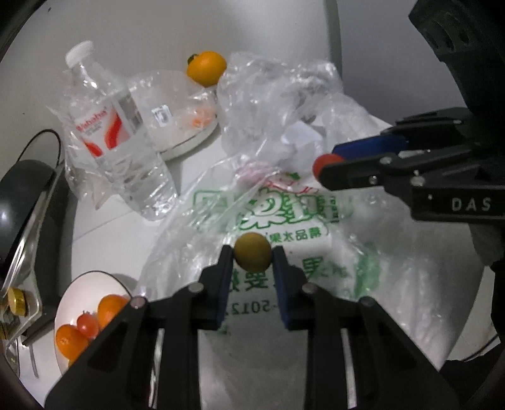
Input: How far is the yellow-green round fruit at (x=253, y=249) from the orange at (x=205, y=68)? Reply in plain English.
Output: I get 41.4 cm.
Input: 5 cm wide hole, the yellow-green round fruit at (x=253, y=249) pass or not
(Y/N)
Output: Y.
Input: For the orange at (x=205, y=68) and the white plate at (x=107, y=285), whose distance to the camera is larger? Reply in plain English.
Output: The orange, by depth.
